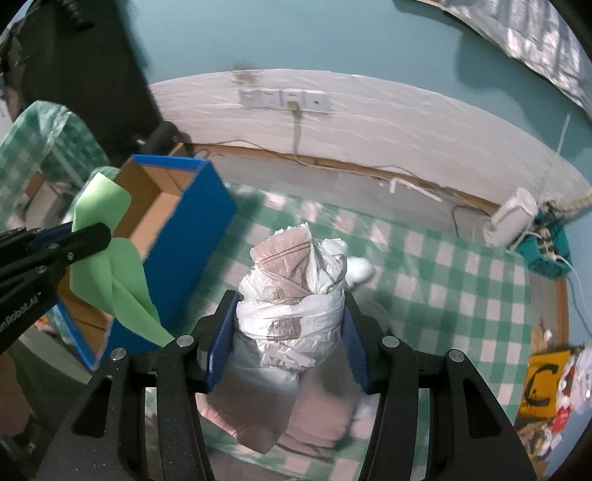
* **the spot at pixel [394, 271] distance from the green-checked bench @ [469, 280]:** 5.5 in.
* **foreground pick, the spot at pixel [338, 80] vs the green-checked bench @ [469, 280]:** The green-checked bench @ [469, 280].
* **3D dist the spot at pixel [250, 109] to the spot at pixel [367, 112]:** 17.5 in.
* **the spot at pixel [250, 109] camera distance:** 31.7 in.
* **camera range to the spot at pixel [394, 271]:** 12.8 in.
